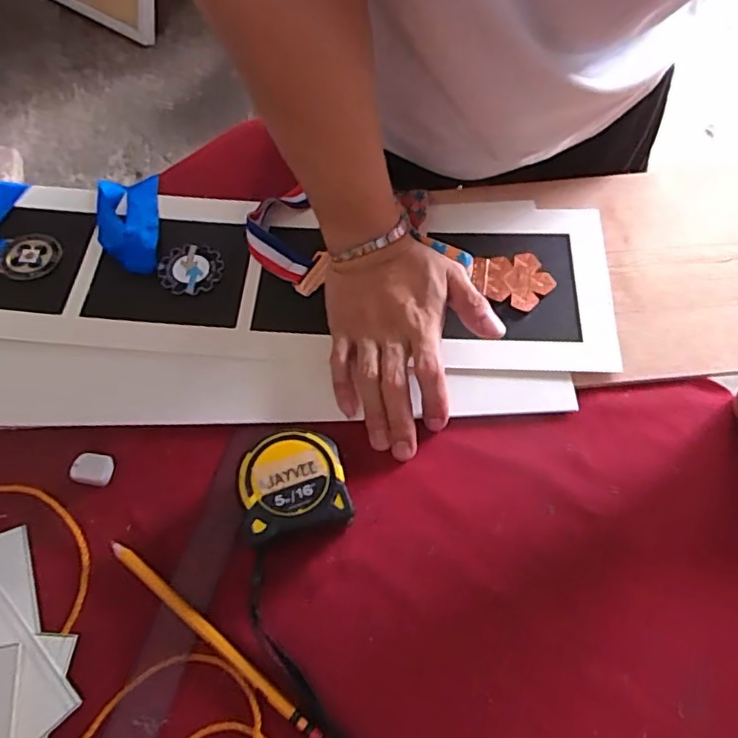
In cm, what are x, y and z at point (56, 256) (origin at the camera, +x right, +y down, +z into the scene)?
(-24.8, -8.9, 47.5)

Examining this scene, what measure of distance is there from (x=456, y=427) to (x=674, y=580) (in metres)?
0.164

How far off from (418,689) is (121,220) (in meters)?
0.408

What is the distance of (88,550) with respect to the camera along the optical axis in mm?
373

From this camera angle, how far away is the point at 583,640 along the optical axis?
13.46 inches

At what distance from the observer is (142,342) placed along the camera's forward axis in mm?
441

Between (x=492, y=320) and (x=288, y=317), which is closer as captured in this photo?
(x=492, y=320)

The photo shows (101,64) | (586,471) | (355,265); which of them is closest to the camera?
(586,471)

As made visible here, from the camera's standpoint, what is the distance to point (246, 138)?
1.816 feet

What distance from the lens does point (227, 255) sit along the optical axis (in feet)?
1.575

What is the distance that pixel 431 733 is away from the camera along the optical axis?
32.6cm

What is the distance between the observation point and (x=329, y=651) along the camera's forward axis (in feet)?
1.146

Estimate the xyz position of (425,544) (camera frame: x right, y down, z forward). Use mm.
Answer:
(37, 113, 381)

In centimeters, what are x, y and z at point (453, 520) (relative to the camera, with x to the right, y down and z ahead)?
(5.5, 10.0, 38.9)

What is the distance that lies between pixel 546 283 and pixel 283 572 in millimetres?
285

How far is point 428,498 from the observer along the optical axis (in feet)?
1.298

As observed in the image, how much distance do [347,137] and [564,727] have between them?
0.354 m

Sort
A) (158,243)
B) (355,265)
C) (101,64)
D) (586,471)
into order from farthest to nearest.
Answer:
1. (101,64)
2. (158,243)
3. (355,265)
4. (586,471)

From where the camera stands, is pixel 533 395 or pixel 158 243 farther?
pixel 158 243

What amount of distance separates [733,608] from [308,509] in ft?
0.870

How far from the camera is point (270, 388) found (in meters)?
0.444

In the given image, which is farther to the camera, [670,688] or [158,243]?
[158,243]

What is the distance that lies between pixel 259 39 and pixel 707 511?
1.253 feet
